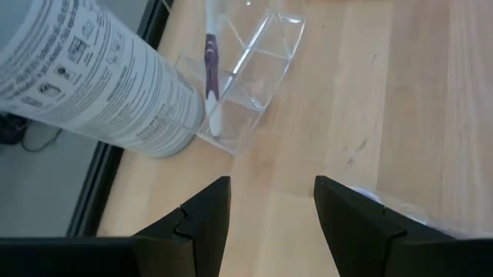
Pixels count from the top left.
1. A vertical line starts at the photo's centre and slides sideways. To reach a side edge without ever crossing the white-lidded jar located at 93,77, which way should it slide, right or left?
right
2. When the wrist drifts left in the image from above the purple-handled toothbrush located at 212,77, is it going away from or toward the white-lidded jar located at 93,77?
toward
